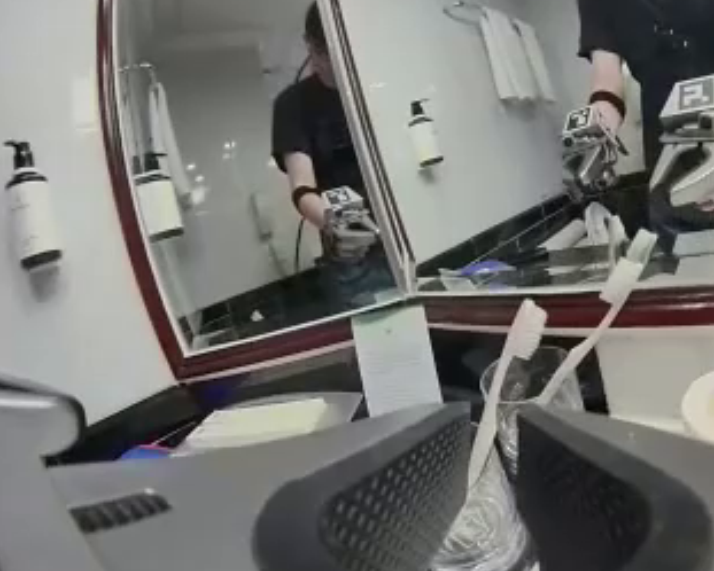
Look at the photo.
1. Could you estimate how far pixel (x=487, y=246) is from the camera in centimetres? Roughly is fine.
~99 cm
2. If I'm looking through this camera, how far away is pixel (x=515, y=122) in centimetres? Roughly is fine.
~109 cm
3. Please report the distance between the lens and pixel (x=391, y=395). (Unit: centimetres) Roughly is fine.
~38 cm
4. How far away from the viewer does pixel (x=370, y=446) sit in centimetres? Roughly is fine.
~9 cm
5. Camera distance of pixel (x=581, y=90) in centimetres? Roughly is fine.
~118 cm
